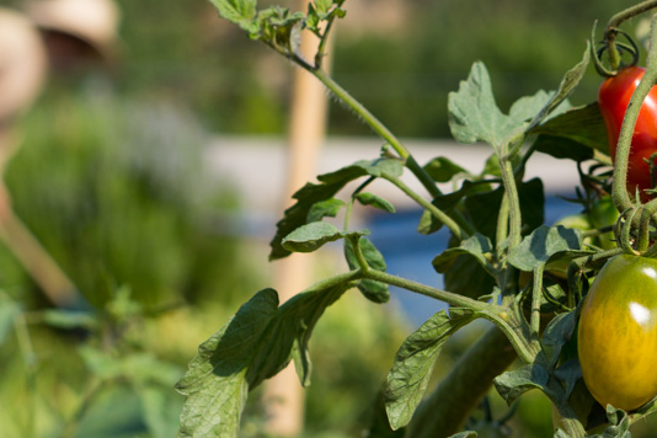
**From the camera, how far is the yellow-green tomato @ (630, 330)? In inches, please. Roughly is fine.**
about 15 inches

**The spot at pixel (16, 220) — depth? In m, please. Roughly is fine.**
about 4.18 metres

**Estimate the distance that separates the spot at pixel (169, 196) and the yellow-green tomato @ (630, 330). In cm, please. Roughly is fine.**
about 372 centimetres

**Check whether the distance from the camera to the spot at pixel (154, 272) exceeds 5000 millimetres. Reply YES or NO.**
NO

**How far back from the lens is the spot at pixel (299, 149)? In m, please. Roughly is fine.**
about 1.36 metres

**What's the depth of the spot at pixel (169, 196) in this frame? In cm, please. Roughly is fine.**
about 406 centimetres

